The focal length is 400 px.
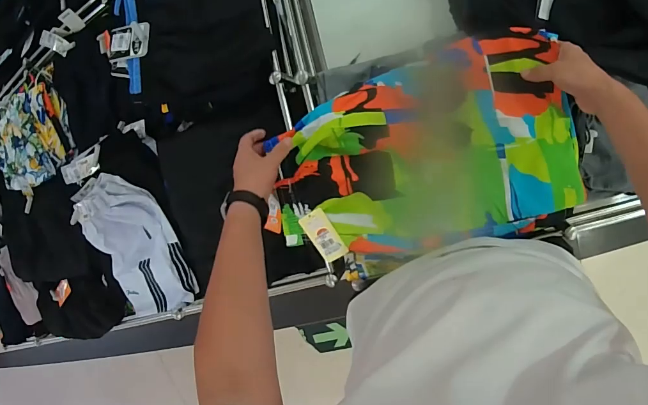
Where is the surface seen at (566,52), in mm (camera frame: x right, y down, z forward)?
(308, -212, 428)

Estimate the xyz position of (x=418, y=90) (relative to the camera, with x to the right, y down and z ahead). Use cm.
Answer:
(13.4, -16.9, 56.1)

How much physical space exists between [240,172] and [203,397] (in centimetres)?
31.7

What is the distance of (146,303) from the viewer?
2.895 ft

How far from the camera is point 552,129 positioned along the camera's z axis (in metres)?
0.48

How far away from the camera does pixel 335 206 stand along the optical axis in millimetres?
613

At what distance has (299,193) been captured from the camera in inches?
24.51

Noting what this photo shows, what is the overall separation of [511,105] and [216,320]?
476 mm

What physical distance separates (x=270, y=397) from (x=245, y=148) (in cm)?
36.2

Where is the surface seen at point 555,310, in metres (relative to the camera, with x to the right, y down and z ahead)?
(0.181, 0.085, 0.264)

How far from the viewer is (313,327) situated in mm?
1715

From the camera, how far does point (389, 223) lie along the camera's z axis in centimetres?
62.4

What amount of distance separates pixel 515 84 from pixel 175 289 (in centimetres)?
77.8

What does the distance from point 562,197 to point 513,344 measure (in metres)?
0.35

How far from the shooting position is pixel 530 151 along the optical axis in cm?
50.1

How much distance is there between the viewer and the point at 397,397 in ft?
0.80

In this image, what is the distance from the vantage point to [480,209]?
0.56 m

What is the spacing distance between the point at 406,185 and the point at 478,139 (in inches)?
5.33
